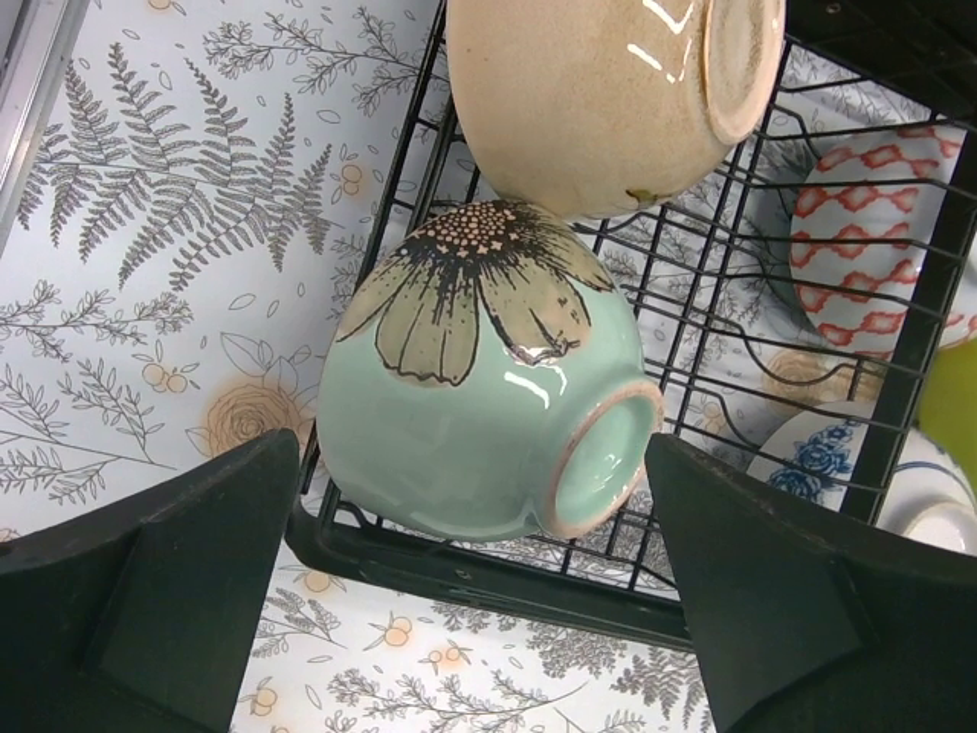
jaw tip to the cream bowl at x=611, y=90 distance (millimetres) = 99
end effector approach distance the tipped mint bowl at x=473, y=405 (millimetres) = 11
